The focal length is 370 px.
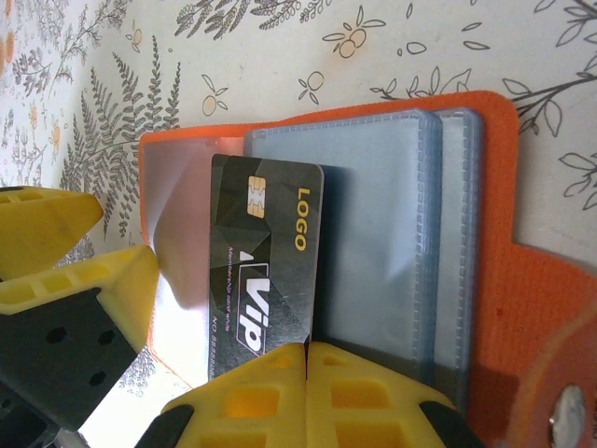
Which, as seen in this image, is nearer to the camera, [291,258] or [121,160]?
[291,258]

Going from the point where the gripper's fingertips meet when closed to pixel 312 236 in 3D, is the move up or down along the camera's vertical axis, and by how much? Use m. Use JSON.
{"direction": "up", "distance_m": 0.033}

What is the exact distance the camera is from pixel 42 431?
13.3cm

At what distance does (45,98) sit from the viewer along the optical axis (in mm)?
272

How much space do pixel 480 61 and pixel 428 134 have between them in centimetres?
2.3

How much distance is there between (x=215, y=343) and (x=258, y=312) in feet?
0.092

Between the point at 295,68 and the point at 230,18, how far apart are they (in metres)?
0.041

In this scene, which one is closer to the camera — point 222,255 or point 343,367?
point 343,367

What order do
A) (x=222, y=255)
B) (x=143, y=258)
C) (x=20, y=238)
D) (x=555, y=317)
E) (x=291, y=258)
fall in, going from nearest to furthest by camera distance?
(x=555, y=317), (x=291, y=258), (x=222, y=255), (x=143, y=258), (x=20, y=238)

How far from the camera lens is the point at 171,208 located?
0.485 ft

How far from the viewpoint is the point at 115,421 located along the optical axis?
205 millimetres

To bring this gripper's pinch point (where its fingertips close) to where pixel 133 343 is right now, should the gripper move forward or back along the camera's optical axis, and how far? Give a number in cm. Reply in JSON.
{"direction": "forward", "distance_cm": 4.8}

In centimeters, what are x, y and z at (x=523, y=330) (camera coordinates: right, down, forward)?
(4.4, 2.1, 7.2)

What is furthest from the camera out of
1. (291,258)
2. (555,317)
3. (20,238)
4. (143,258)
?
(20,238)

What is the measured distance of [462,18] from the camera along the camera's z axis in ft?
0.266

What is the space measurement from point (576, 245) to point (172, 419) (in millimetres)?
80

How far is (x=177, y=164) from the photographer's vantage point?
14.1cm

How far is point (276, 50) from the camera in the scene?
0.386 ft

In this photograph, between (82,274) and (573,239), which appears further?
(82,274)

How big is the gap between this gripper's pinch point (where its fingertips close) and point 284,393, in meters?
0.026

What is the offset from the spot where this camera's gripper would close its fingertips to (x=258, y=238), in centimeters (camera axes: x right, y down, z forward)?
(-1.3, -3.2, 0.7)

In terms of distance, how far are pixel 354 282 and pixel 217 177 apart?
5.2 cm

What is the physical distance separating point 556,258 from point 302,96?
79 millimetres

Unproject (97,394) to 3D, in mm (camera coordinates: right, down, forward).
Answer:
(-77, 65, 136)

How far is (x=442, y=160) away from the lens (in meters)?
0.075

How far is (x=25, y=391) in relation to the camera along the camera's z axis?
11.5cm

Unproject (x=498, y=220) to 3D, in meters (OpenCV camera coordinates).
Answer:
(0.040, -0.001, 0.074)
